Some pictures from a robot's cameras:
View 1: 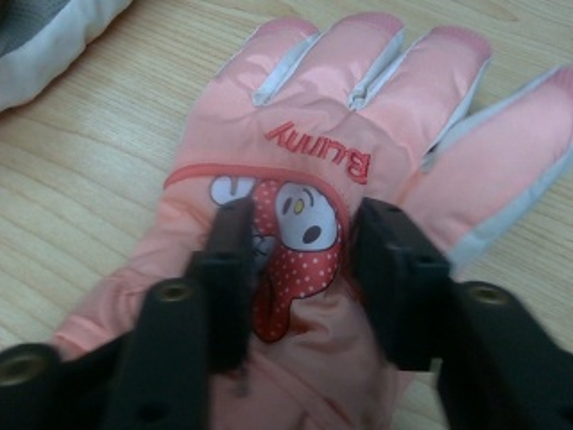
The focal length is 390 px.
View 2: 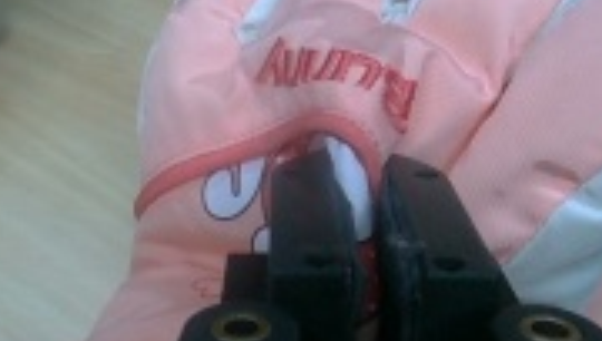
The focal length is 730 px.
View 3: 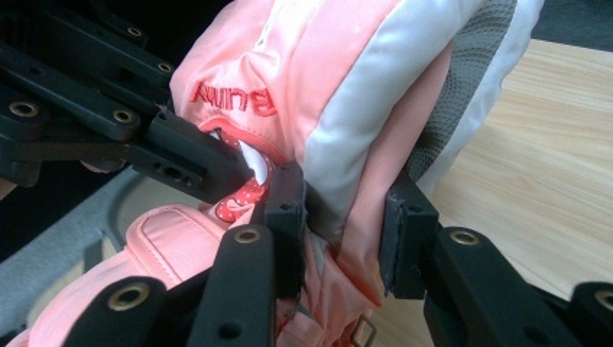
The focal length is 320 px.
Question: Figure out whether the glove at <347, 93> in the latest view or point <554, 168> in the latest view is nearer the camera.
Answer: glove at <347, 93> in the latest view

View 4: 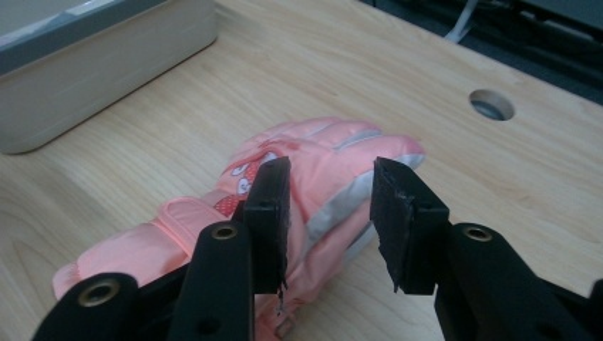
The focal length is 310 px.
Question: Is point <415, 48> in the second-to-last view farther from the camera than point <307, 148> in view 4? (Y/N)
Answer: N

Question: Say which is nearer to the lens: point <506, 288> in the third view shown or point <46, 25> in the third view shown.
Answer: point <506, 288> in the third view shown

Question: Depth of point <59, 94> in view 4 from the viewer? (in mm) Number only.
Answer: 250

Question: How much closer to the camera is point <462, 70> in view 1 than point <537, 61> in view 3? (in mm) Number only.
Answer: 211

